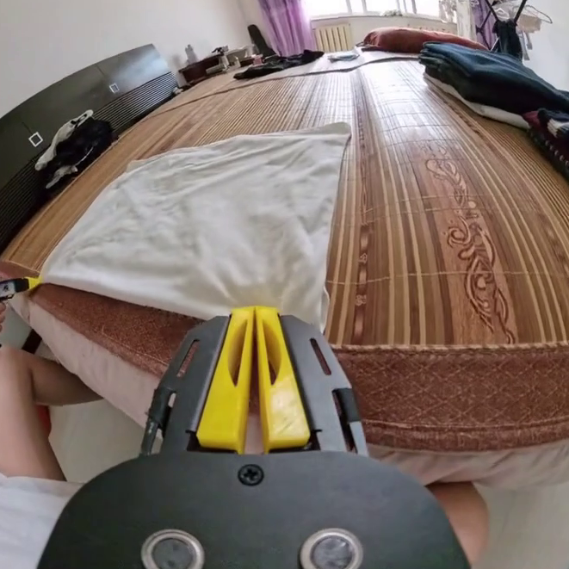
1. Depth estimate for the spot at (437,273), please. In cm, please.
23.1 cm.
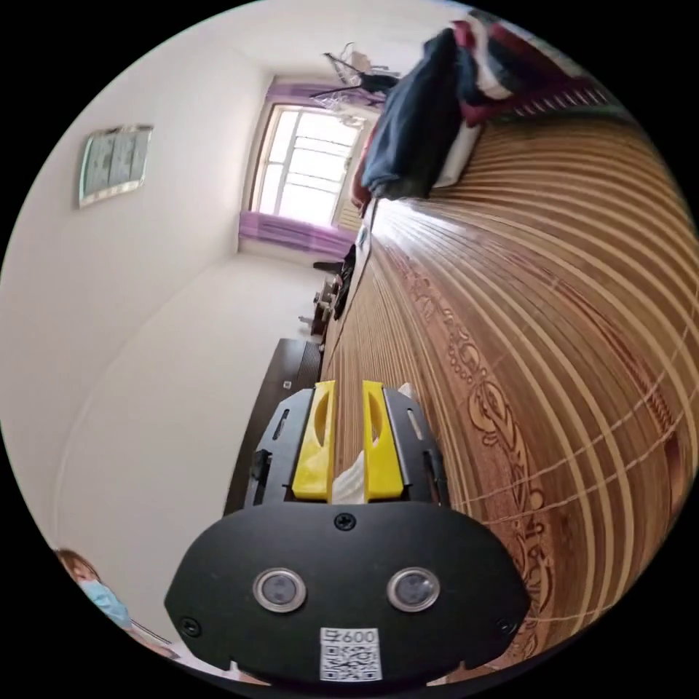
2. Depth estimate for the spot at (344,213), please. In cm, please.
360.1 cm.
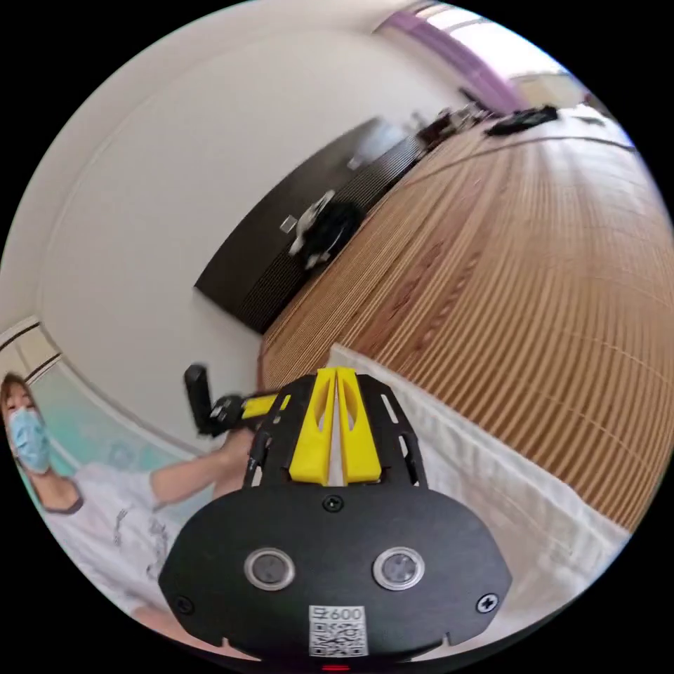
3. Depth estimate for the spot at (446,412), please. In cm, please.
24.8 cm.
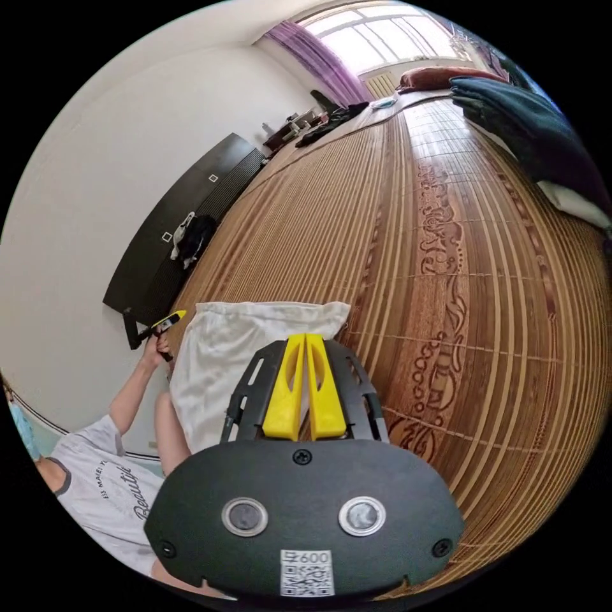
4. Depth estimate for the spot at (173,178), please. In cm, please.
123.7 cm.
